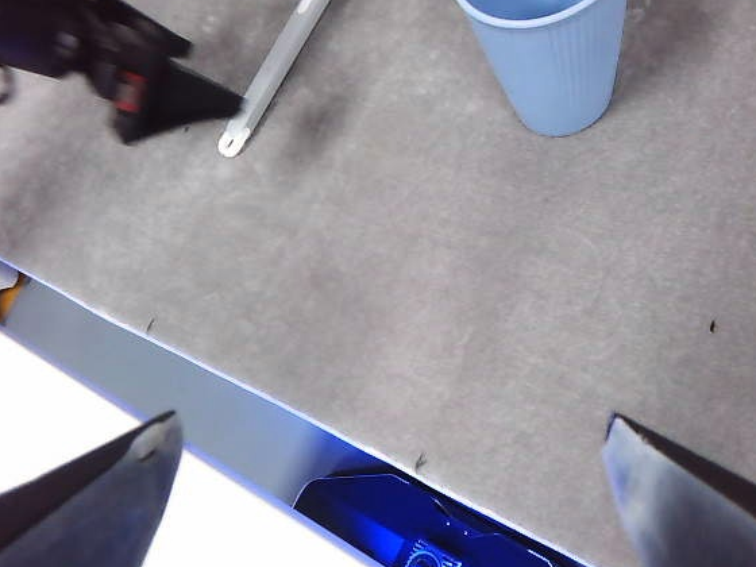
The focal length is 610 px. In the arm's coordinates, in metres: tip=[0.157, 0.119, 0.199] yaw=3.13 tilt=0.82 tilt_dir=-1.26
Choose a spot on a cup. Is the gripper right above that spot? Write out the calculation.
Cup: at (548, 56)
Where the gripper would land: (517, 505)
Error right in the image: about 0.040 m
Error up in the image: about 0.189 m
Image right, in the arm's axes = (cos(yaw), sin(yaw)) = (cos(3.13), sin(3.13)) = (-1.000, 0.012)
Image up, in the arm's axes = (-sin(yaw), cos(yaw)) = (-0.012, -1.000)
Move = error right * image right + error up * image up = 0.040 * (-1.000, 0.012) + 0.189 * (-0.012, -1.000) = (-0.042, -0.189) m
Goal = tip + move = (0.157, 0.119) + (-0.042, -0.189) = (0.115, -0.070) m
Length of the move = sqrt((-0.042)^2 + (-0.189)^2) = 0.194 m
Lined up (within 0.02 m)? 0.194 >= 0.02, so no
